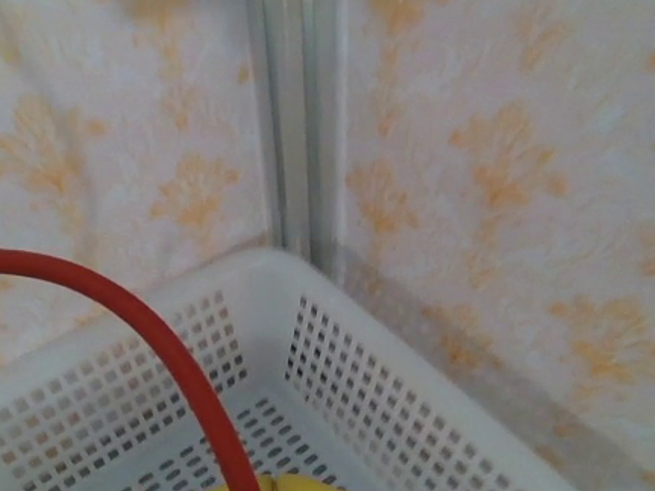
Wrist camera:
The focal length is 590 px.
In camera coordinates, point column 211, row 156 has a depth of 35 cm.
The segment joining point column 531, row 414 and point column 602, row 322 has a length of 9 cm.
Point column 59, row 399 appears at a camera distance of 33 cm.
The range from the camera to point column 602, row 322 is 27 cm.
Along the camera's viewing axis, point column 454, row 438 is 31 cm out.
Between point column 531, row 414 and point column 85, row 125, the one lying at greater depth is point column 531, row 414.
